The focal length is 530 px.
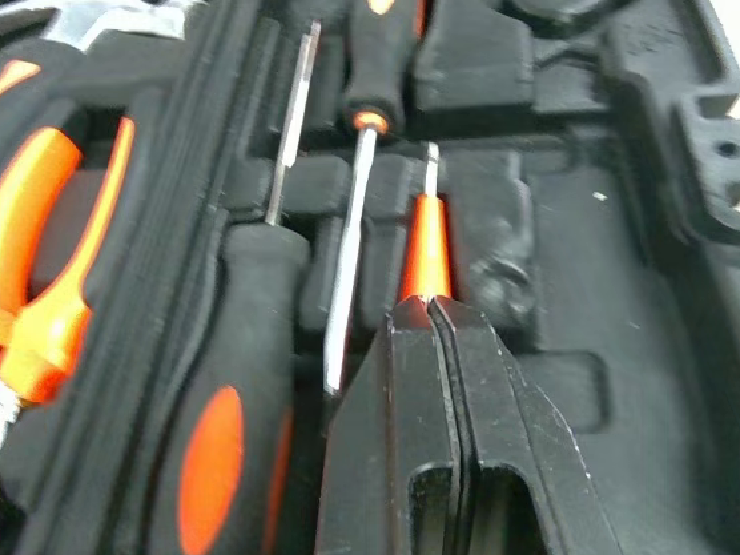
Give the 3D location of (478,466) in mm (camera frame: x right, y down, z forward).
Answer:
(12, 22, 60)

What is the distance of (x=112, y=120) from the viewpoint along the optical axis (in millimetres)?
173

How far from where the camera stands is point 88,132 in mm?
174

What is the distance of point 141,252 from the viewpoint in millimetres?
128

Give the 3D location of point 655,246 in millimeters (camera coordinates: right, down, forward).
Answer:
(70, -7, 126)

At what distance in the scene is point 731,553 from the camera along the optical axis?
9.5 cm

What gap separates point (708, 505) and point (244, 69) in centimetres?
16.7

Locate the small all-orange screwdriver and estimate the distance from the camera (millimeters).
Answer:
(426, 238), 125 millimeters

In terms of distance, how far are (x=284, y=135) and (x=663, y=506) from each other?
0.14 metres

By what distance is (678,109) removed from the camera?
12.7 cm

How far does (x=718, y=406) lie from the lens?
0.340 feet

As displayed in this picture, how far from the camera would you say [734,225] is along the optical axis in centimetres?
10.7

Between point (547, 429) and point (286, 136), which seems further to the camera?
point (286, 136)

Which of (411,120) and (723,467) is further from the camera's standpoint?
(411,120)

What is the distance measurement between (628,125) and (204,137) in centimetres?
11.7

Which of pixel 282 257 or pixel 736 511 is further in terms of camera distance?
pixel 282 257

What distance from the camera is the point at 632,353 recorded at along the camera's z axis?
117 millimetres

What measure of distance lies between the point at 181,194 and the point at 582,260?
104 millimetres
